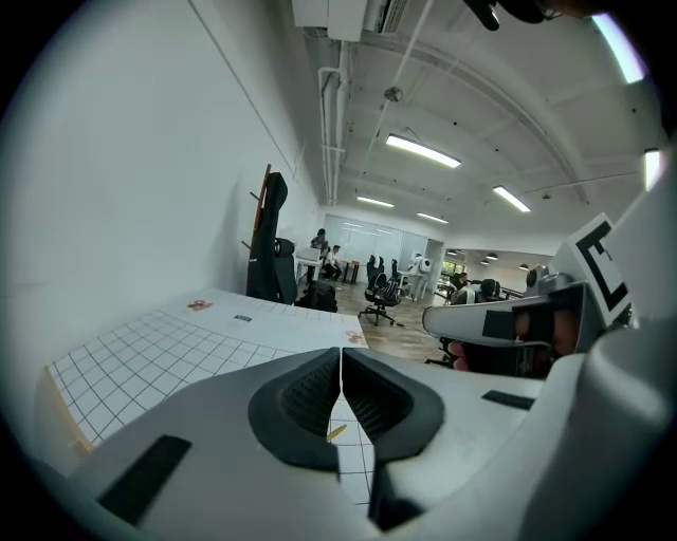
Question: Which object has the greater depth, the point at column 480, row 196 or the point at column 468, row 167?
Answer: That's the point at column 480, row 196.

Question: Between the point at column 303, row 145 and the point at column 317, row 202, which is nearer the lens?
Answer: the point at column 303, row 145

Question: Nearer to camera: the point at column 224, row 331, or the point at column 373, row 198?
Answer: The point at column 224, row 331, it seems.

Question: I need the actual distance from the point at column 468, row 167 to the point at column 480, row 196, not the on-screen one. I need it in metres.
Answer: Just about 1.48 meters.

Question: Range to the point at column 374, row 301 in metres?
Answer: 2.60 meters, roughly.

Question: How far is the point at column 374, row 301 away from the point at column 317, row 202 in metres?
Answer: About 3.53 meters.

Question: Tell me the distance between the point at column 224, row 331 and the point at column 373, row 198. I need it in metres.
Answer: The distance is about 5.32 meters.

